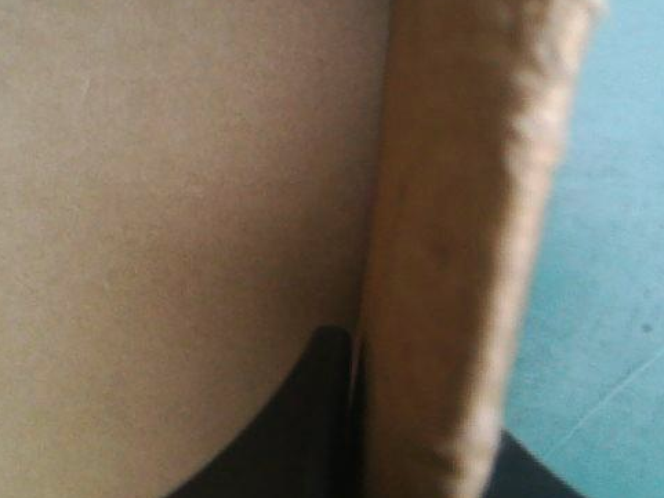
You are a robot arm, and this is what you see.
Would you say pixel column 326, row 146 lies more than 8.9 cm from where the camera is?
yes
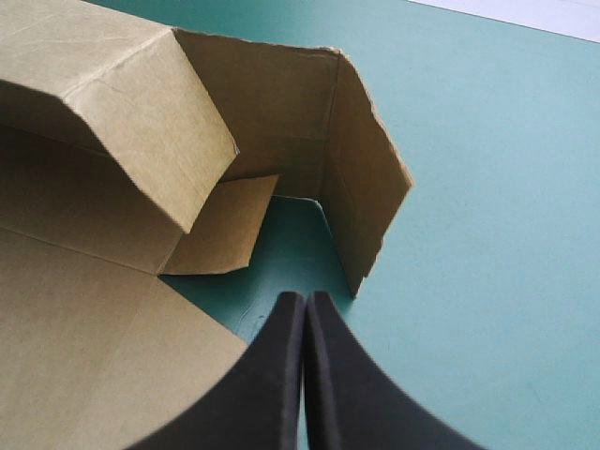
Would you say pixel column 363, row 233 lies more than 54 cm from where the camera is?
no
